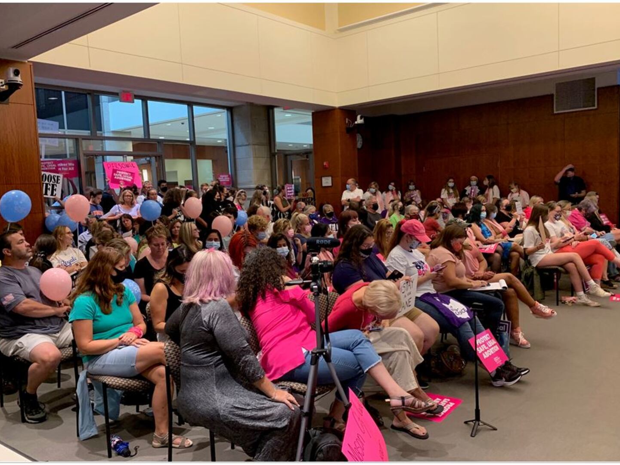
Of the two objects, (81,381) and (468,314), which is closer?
(81,381)

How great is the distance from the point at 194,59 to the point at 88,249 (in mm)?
4438

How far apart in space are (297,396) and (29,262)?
2868 millimetres

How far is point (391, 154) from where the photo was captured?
13.8m

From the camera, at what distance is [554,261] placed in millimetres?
6003

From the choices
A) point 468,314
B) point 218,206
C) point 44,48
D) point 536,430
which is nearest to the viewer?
point 536,430

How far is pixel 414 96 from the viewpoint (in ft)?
34.5

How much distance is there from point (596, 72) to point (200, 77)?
7.54 meters

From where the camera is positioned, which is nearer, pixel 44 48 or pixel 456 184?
pixel 44 48

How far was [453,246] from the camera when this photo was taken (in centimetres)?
413

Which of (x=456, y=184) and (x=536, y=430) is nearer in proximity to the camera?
(x=536, y=430)

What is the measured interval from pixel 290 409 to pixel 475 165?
38.1ft

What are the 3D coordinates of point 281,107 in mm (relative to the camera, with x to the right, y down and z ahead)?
(-758, -3294, 13265)

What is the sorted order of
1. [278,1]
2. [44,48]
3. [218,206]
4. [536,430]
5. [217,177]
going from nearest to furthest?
[536,430] < [44,48] < [218,206] < [278,1] < [217,177]

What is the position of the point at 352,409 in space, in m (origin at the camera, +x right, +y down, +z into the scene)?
(0.20, 0.84, 2.37)

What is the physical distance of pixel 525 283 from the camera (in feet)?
20.7

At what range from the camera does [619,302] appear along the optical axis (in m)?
5.96

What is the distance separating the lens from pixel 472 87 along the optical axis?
985 centimetres

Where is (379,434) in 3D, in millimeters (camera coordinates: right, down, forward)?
(354, 1020, 2539)

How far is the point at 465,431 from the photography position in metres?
3.06

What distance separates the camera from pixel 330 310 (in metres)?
3.22

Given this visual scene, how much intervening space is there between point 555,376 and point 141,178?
28.2 ft

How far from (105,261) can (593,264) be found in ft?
19.8
